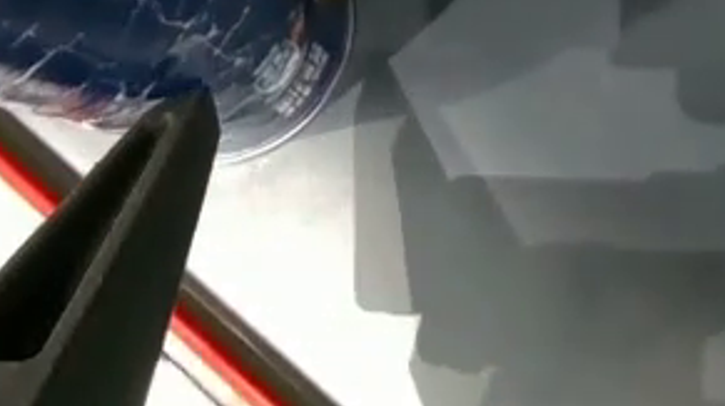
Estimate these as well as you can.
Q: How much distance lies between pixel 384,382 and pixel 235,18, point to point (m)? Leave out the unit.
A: 0.10
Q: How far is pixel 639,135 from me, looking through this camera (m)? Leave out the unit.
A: 0.19
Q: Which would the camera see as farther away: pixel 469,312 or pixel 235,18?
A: pixel 469,312
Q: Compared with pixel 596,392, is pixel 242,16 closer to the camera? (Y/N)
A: Y
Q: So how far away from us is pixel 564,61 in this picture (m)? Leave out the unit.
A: 0.20
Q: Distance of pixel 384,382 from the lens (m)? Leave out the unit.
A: 0.20
